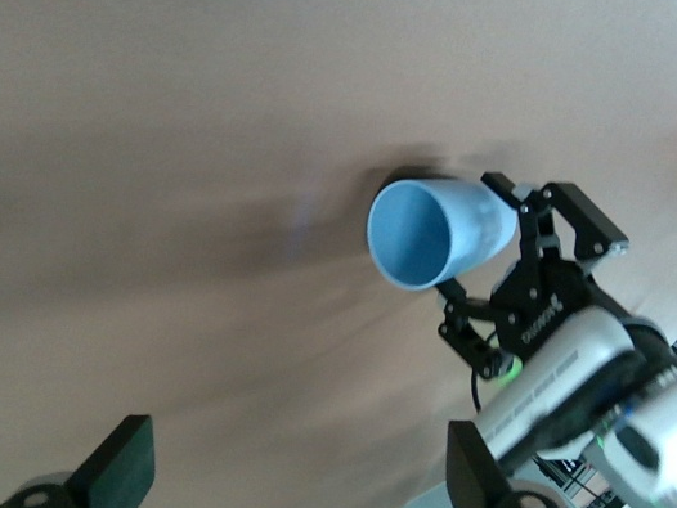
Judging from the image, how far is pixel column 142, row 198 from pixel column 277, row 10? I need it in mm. 122 mm.
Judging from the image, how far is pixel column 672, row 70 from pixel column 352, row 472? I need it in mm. 598 mm.
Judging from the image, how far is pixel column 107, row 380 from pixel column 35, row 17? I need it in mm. 226 mm.
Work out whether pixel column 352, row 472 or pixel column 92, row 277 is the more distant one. Pixel column 352, row 472.
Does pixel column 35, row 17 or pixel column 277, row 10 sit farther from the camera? Pixel column 277, row 10.
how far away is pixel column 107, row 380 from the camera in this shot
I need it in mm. 331 mm.
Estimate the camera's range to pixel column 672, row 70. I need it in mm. 516 mm.
